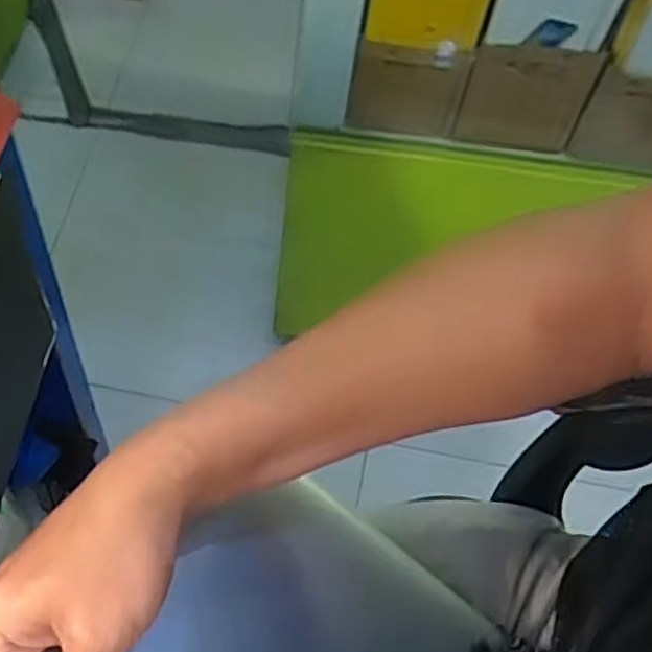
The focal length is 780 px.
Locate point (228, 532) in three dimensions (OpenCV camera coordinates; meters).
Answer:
(-0.050, 0.107, 0.388)

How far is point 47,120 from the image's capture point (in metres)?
1.584

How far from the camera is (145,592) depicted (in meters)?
0.289

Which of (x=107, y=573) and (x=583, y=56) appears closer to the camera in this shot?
(x=107, y=573)

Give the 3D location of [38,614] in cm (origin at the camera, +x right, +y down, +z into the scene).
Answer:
(-11.4, 11.4, 28.1)

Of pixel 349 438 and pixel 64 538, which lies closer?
pixel 64 538

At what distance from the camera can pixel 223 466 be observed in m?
0.326

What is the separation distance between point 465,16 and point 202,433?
0.635 metres

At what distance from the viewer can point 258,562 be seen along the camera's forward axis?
0.393 metres

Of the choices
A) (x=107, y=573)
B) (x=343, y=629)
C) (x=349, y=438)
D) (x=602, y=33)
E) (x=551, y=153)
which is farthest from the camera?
(x=551, y=153)

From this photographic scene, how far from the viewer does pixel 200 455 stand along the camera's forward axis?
1.044ft

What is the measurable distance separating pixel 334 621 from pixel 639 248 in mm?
226

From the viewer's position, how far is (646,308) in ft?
1.188

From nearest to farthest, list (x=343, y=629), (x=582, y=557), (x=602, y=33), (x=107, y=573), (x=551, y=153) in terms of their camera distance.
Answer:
(x=107, y=573) → (x=343, y=629) → (x=582, y=557) → (x=602, y=33) → (x=551, y=153)

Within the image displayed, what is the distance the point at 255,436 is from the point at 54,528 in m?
0.093

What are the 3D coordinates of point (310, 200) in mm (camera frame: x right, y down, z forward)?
(-26, -142, 1012)

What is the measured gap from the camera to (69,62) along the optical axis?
165.5cm

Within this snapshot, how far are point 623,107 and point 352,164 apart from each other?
0.895 ft

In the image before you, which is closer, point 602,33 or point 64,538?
point 64,538

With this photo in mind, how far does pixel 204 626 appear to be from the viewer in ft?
1.204

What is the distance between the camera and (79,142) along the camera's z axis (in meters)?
1.578

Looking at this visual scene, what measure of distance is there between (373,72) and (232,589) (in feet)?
2.058

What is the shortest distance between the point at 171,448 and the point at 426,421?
124mm
